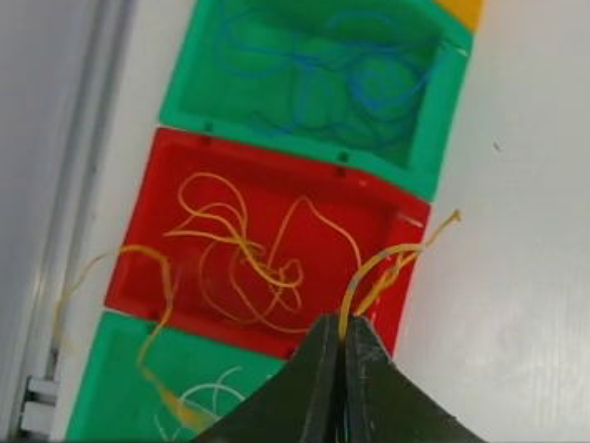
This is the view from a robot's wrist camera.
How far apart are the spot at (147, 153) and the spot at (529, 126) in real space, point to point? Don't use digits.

Twenty-nine centimetres.

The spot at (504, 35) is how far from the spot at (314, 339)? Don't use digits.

Forty-one centimetres.

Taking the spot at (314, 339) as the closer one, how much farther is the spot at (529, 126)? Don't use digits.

Thirty-three centimetres.

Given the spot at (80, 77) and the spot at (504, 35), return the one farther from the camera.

The spot at (80, 77).

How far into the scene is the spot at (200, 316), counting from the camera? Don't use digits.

Forty-one centimetres.

